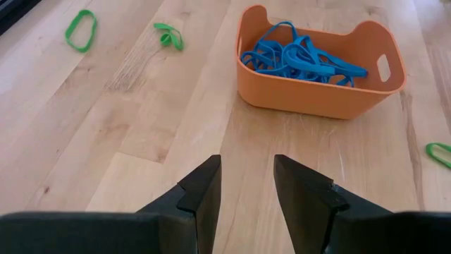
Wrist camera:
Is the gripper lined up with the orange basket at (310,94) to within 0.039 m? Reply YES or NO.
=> NO
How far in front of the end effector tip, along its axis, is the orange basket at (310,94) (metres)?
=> approx. 0.109 m
